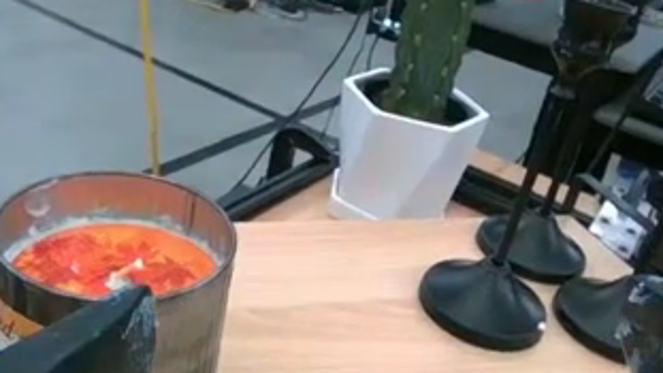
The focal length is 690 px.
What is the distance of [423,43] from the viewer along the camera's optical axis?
635mm

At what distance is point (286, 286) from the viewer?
1.164 feet

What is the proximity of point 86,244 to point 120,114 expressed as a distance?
8.575 ft

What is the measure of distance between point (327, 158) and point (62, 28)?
3.03 metres

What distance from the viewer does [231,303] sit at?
334mm

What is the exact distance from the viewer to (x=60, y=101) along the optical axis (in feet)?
8.87

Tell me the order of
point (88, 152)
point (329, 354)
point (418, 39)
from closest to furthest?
1. point (329, 354)
2. point (418, 39)
3. point (88, 152)

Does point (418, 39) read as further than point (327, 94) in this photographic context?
No

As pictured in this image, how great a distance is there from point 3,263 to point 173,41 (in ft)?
11.62

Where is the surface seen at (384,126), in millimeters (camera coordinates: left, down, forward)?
(-48, -55, 635)

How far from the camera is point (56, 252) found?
0.731 ft

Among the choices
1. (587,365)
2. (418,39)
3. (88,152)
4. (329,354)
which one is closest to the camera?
(329,354)

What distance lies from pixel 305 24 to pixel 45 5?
154.0 cm

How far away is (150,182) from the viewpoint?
251 millimetres

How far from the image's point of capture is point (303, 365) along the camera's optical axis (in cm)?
30.6

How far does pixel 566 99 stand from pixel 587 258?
153mm

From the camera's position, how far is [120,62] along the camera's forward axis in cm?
315.7

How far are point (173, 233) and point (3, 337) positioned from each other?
0.213 feet

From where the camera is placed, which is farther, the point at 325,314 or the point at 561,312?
the point at 561,312

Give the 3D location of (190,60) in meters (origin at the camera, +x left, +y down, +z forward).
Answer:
(0.693, -0.619, 3.382)

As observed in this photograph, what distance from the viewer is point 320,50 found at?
3.95 m

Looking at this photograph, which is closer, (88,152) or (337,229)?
(337,229)

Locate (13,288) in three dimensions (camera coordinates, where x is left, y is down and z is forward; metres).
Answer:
(0.092, 0.029, 0.197)
